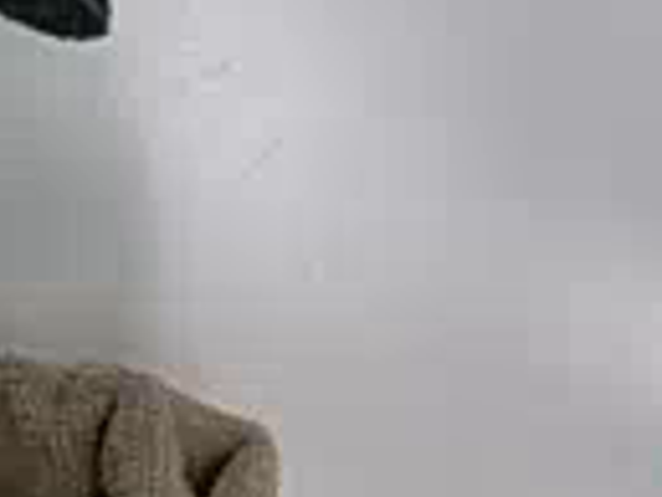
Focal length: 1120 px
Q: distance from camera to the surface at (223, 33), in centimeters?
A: 24.8 cm.
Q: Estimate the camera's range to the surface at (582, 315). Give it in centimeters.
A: 45.1 cm.
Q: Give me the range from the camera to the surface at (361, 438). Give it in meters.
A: 0.348 m.
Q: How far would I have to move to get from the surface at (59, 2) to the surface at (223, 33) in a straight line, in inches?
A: 3.1 in.
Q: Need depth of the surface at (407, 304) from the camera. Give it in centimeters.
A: 34.2 cm.
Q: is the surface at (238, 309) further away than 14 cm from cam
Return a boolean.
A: True
